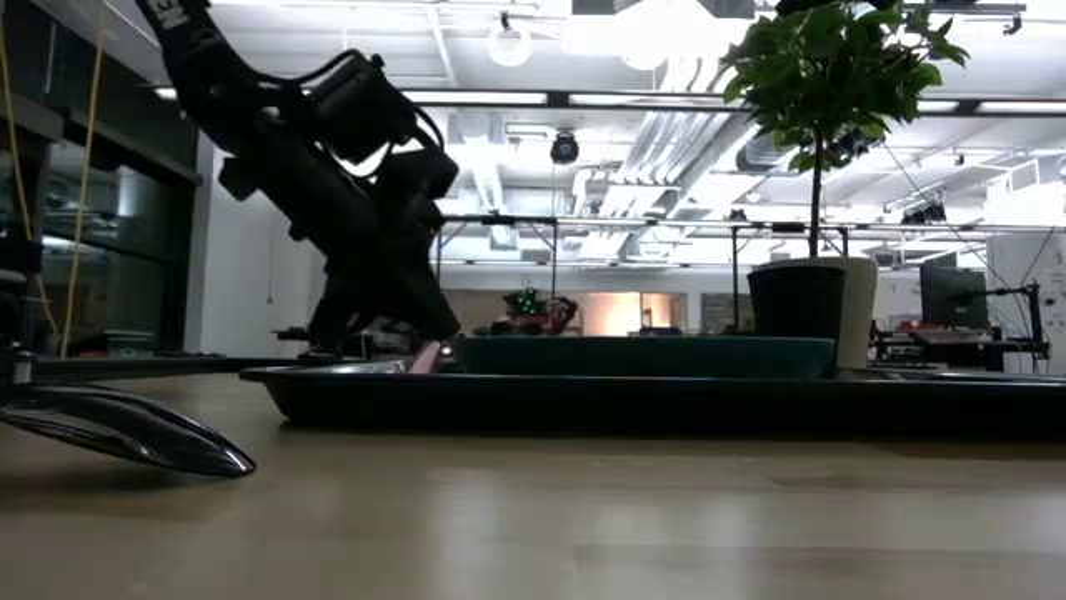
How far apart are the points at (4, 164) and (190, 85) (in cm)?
14.9
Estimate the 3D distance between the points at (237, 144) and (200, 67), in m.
0.059
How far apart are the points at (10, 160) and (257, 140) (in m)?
0.176
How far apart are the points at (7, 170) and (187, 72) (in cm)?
15.5
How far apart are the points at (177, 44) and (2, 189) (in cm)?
17.0
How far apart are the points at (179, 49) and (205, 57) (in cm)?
2.4
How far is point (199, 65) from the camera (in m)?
0.416
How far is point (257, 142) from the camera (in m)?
0.446
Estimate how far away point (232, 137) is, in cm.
42.4
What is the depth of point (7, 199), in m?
0.416
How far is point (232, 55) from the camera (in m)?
0.424
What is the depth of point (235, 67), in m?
0.424
